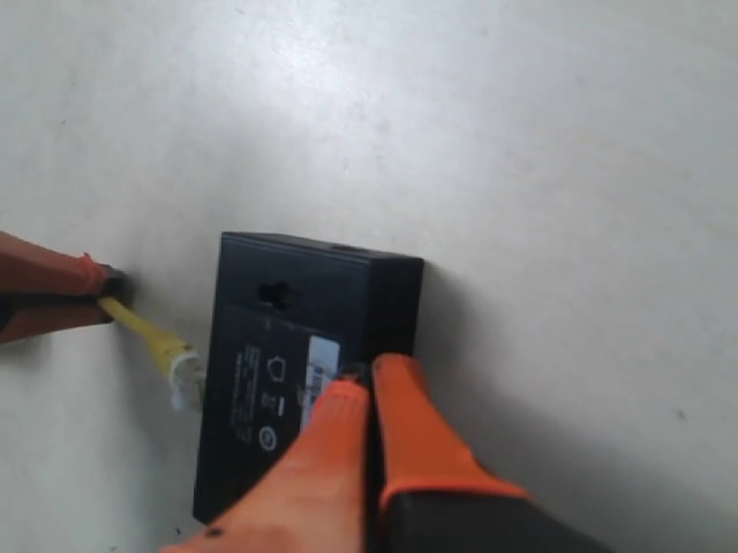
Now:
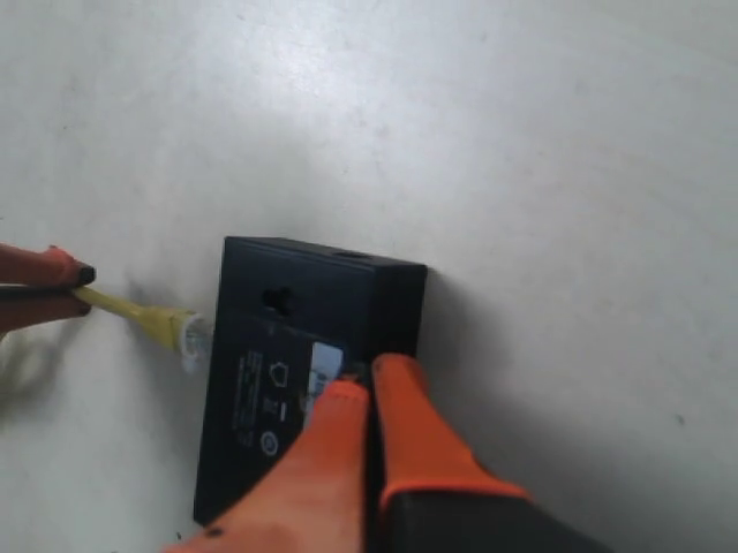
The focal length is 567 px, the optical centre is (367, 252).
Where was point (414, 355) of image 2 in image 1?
[412, 352]
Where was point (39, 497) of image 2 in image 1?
[34, 493]
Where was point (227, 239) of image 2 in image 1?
[224, 234]
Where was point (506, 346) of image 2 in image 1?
[505, 341]
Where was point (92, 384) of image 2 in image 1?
[89, 379]
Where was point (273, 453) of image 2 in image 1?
[272, 448]
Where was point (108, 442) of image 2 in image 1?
[104, 439]
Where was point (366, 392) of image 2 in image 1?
on the gripper
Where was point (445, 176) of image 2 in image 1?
[445, 171]
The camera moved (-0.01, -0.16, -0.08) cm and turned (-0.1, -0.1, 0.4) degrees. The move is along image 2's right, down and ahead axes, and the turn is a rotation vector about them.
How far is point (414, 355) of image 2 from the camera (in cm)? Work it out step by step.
Match in image 1: (412, 352)
Lens distortion: small
Without the rotation = (412, 352) rotated by (0.1, 0.1, -0.4) degrees = (414, 351)
Parallax in y = 351 - 355 = -4 px, too small to triangulate
Depth by eye ≈ 14.8 cm
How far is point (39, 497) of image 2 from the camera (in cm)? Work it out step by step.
Match in image 1: (34, 493)
Lens distortion: small
Without the rotation = (34, 493) rotated by (0.1, 0.1, -0.4) degrees = (37, 494)
Parallax in y = 494 - 497 = -3 px, too small to triangulate
Depth by eye ≈ 26.1 cm
